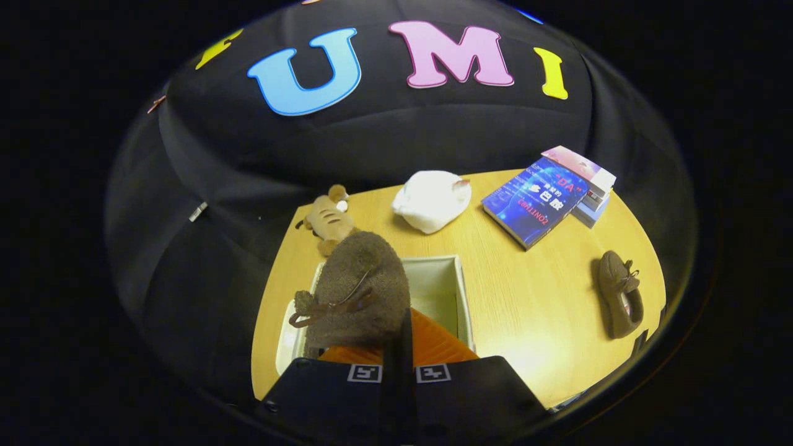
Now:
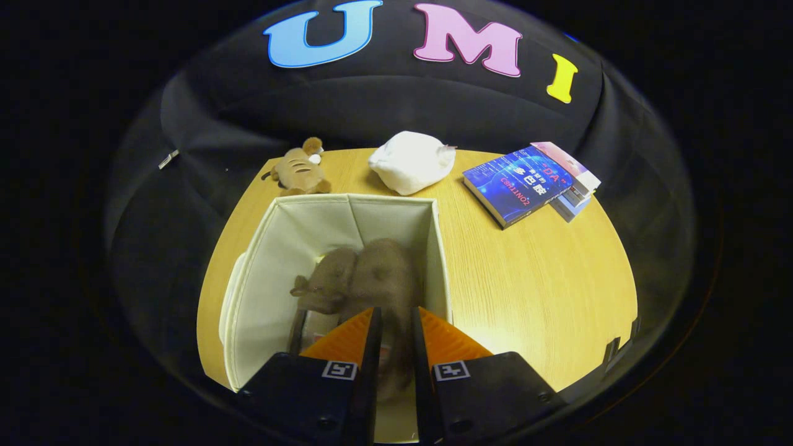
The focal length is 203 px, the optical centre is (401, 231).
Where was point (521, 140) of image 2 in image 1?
[533, 150]
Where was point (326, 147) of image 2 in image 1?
[350, 192]
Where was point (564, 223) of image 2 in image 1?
[587, 230]
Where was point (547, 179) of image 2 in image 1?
[563, 191]
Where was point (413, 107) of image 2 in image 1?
[422, 140]
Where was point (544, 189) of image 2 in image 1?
[560, 203]
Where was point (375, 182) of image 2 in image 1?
[401, 223]
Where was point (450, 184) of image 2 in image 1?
[471, 213]
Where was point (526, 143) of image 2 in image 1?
[538, 154]
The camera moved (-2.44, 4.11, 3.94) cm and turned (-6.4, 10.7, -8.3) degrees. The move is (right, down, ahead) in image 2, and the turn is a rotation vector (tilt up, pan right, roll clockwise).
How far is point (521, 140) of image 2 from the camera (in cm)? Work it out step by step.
Match in image 1: (533, 150)
Lens distortion: too large to triangulate
Depth ≈ 62.7 cm
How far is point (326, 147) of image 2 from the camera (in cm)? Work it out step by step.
Match in image 1: (350, 192)
Lens distortion: too large to triangulate
Depth ≈ 59.8 cm
